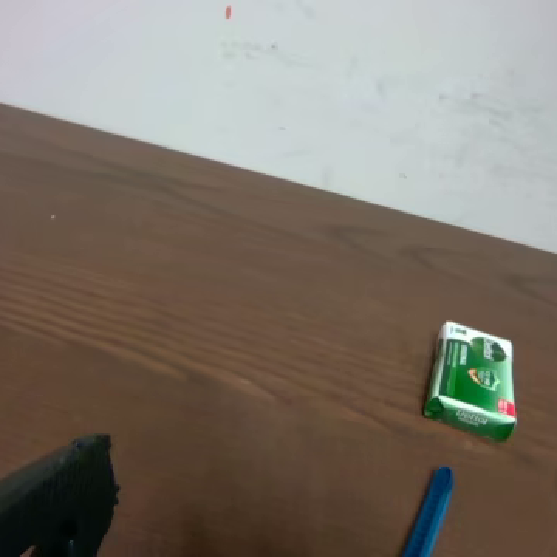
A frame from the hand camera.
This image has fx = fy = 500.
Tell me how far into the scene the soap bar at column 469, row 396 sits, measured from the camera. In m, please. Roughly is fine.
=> 0.33 m
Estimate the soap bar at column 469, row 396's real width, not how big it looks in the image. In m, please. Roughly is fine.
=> 0.06 m
